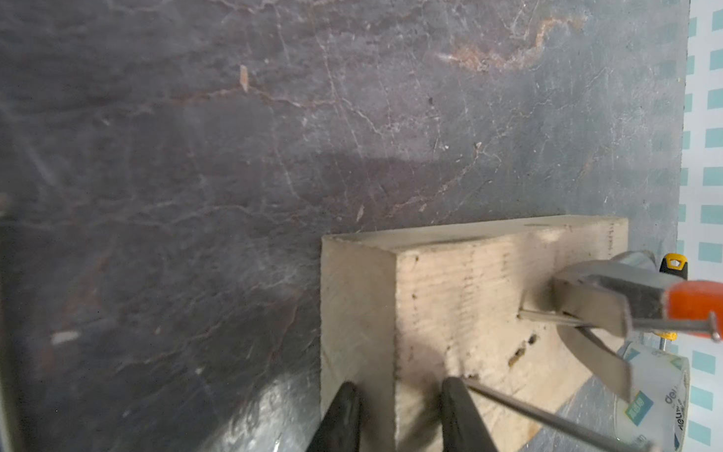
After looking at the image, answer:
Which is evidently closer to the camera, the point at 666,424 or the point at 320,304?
the point at 320,304

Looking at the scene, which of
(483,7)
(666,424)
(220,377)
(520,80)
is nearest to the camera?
(220,377)

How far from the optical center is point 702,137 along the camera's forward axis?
0.494 metres

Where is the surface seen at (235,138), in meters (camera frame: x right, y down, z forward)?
(-0.034, -0.023, 0.096)

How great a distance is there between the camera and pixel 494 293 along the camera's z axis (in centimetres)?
10.7

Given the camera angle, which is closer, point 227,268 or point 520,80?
point 227,268

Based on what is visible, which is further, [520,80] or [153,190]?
[520,80]

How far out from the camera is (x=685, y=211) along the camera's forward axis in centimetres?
51.9

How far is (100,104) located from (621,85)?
1.262 ft

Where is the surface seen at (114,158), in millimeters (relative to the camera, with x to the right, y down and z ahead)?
(-55, -15, 82)

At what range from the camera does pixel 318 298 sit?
0.114 metres

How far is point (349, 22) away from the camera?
113mm

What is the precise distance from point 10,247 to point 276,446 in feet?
0.270

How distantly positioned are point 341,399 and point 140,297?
54 mm

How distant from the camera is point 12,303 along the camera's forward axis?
0.246 feet

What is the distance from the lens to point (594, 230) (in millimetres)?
160

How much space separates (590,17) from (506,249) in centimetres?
24.0

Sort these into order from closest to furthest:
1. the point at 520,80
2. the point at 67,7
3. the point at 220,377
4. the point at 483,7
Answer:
1. the point at 67,7
2. the point at 220,377
3. the point at 483,7
4. the point at 520,80

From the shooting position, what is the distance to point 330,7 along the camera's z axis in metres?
0.109

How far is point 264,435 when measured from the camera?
0.107 metres

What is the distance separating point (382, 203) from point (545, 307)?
3.11 inches

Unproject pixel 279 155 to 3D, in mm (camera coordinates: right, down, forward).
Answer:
(-24, -20, 103)

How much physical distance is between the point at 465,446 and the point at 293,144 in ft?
0.287
